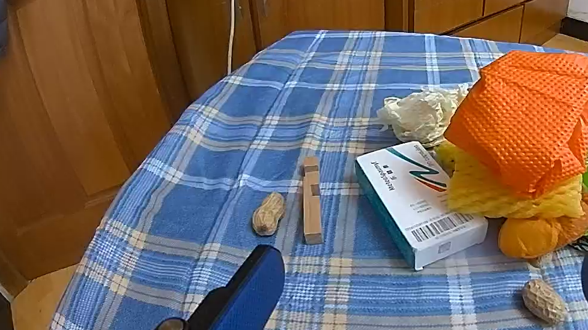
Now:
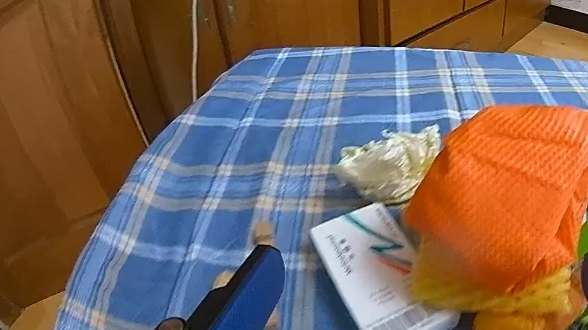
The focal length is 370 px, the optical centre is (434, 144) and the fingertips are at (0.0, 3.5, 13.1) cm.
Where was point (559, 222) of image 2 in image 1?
[571, 133]
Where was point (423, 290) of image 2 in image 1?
[457, 199]
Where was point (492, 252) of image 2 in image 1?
[518, 151]
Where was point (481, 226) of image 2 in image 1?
[509, 131]
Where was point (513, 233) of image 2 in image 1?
[534, 136]
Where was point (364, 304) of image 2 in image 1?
[405, 212]
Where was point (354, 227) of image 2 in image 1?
[395, 156]
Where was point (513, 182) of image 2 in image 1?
[534, 99]
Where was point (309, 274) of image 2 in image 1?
[351, 198]
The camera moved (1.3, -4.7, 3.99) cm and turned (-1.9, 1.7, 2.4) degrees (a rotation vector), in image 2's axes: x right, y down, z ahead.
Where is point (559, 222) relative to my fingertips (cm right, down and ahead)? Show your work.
Same point in image 1: (571, 133)
Lens distortion: small
Without the rotation = (571, 133) rotated by (1.9, -1.7, -2.4) degrees = (558, 115)
Parallax in y = 115 − 222 = -107 px
Pixels from centre = 115 − 144 = -29 px
Depth = (focal length × move down − pixels from centre × move ahead) ÷ parallax = (370 × (-4.7) − (-29) × 3.99) ÷ (-107) = (-1739 − (-115.71)) ÷ (-107) = -1623.29 ÷ (-107) = 15.2 cm
Right of the camera ≈ 5.4 cm
Down from the camera ≈ 3.4 cm
Offset = (right, down, depth) − fingertips = (5.4, 3.4, 15.2) − (0.0, 3.5, 13.1) = (5.4, -0.1, 2.1) cm
Between the fingers? no
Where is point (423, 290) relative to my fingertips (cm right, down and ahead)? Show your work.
Same point in image 1: (457, 199)
Lens distortion: too large to triangulate
Estimated depth ≈ 17.0 cm
Right of the camera ≈ -0.5 cm
Down from the camera ≈ 7.1 cm
Offset = (right, down, depth) − fingertips = (-0.5, 7.1, 17.0) − (0.0, 3.5, 13.1) = (-0.5, 3.6, 3.9) cm
Between the fingers? no
